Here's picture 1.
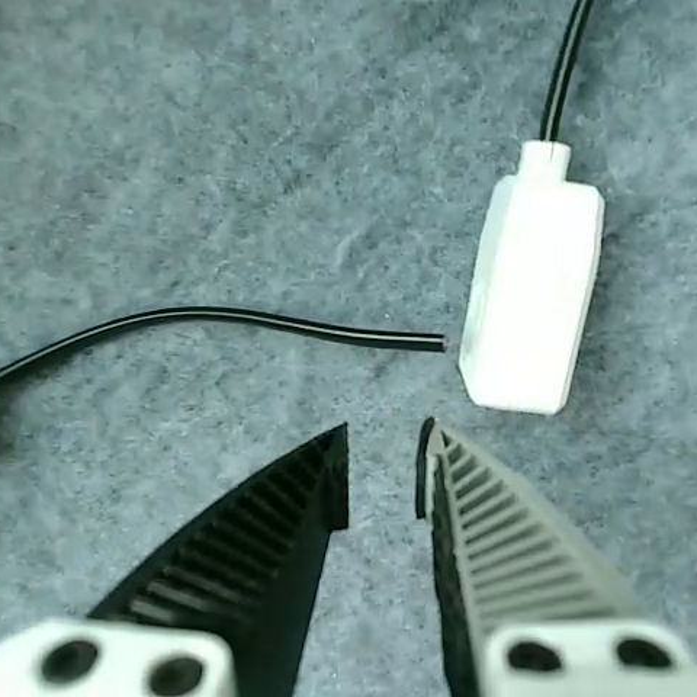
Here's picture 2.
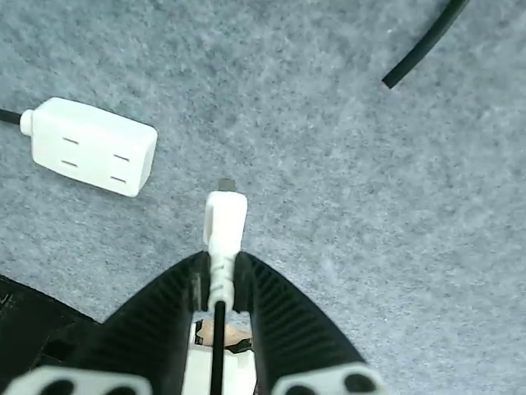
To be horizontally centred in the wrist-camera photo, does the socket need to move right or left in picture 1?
left

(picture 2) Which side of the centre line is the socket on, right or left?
left

